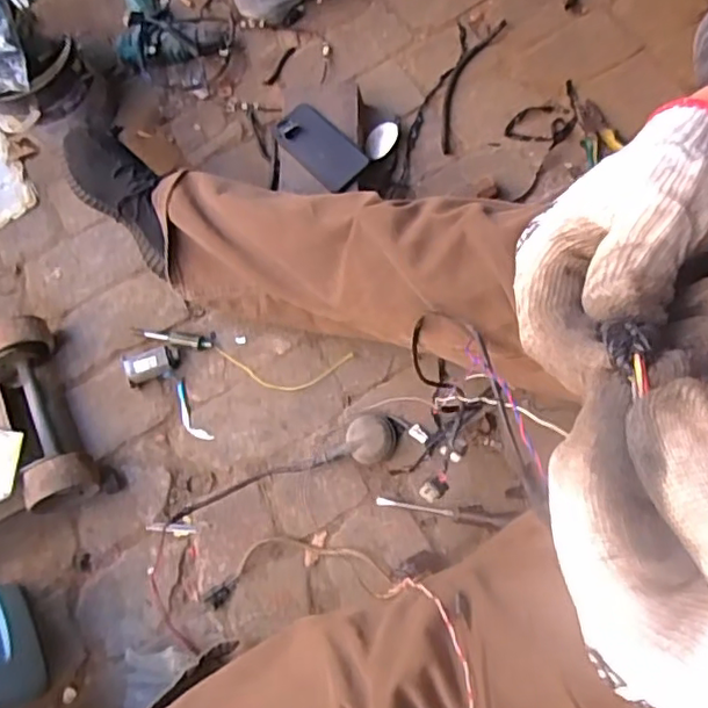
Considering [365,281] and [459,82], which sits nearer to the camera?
[365,281]

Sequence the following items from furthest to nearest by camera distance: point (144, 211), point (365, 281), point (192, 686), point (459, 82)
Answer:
1. point (459, 82)
2. point (144, 211)
3. point (192, 686)
4. point (365, 281)

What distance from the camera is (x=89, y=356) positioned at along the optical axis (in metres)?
0.998

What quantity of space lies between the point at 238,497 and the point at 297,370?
0.591 ft

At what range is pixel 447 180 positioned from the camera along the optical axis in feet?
3.206

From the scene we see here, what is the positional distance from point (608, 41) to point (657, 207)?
0.957m

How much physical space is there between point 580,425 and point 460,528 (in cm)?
70.4

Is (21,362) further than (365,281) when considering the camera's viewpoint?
Yes

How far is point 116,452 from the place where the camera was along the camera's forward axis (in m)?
0.961

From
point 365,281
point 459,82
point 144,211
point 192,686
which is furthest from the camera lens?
point 459,82

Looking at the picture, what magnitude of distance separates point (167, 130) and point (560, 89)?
61.9cm

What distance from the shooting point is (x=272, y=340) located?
95.7 cm

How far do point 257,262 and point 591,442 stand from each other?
2.271 ft

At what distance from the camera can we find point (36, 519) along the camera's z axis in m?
0.955

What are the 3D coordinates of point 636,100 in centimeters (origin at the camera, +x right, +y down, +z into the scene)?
(44.3, -39.7, 97.4)

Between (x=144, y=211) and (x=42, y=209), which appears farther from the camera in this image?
(x=42, y=209)

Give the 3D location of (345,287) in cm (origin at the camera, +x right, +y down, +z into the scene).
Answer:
(-0.5, -7.5, 70.8)

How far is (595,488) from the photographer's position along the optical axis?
180mm

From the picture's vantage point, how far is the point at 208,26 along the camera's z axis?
1.064 meters

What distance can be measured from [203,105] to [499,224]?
661mm

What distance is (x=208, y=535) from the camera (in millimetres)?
909

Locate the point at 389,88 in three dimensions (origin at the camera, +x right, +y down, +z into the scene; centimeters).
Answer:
(6.0, -42.2, 102.1)

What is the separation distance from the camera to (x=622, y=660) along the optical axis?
181mm
